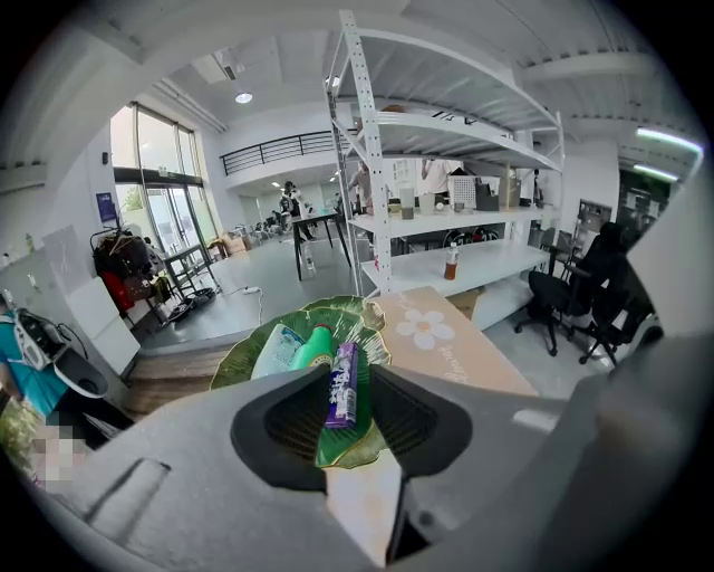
Between the spot at (490, 279) and the spot at (214, 167), the more distant from the lens is the spot at (214, 167).
In this image, the depth of the spot at (327, 141) is roughly 5.04 m.
Taking depth into account, the spot at (475, 235) and the spot at (490, 279) are 0.97 m apart.
From where the picture was taken, the spot at (475, 235) is about 1.60 m away.
The spot at (275, 266) lies at roughly 2.81 m from the camera.
Measured from the camera, the spot at (205, 196) is 3.81 m away.
